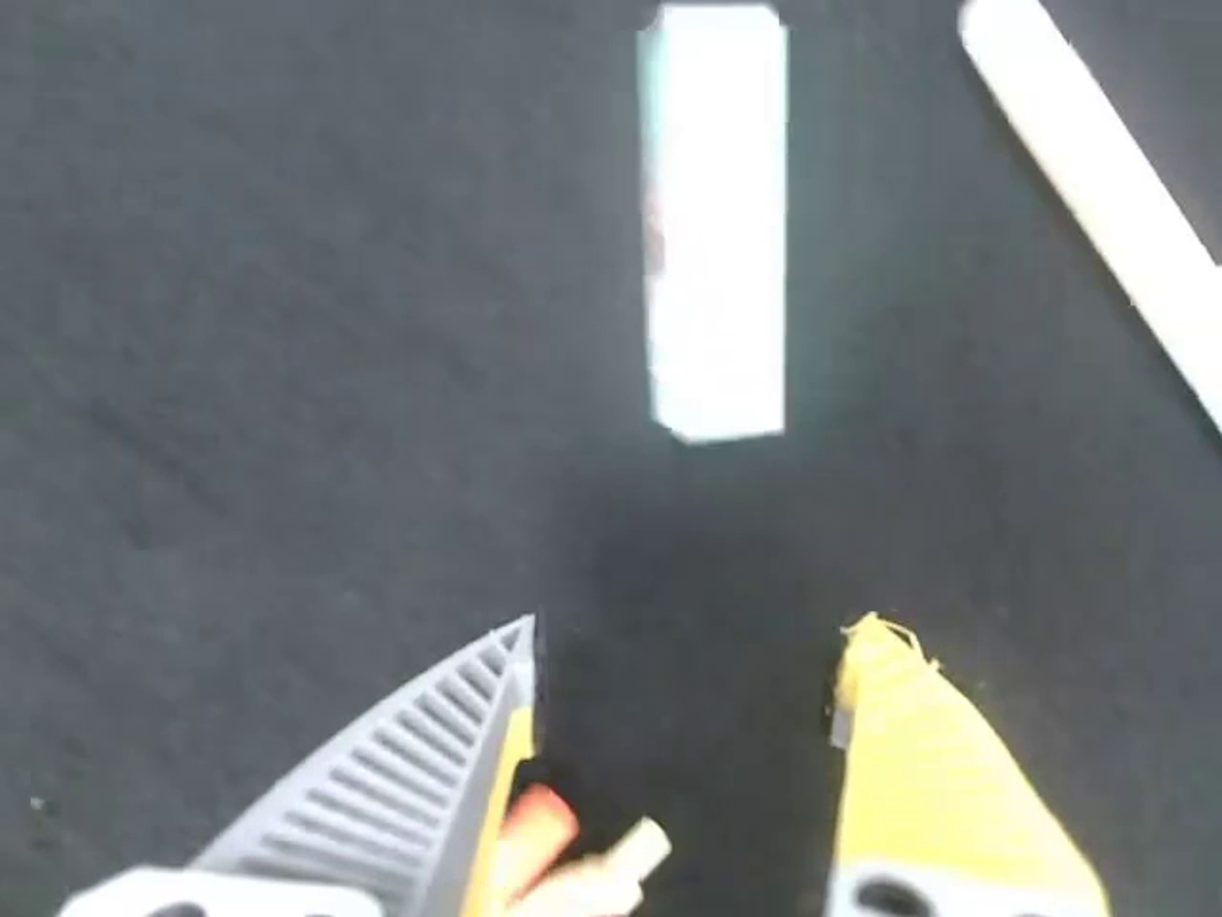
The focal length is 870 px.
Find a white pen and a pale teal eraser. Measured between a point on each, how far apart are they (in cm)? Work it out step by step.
White pen: pixel (1098, 182), depth ≈ 14.7 cm
Pale teal eraser: pixel (716, 218), depth ≈ 13.1 cm
Difference in the image plane ≈ 6.7 cm
Depth difference = 14.7 - 13.1 = 1.6 cm
Distance = sqrt(difference in the image plane^2 + depth difference^2) = sqrt(6.7^2 + 1.6^2) = 6.9 cm
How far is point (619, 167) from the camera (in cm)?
13.4
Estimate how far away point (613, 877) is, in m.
0.153
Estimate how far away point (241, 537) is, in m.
0.139
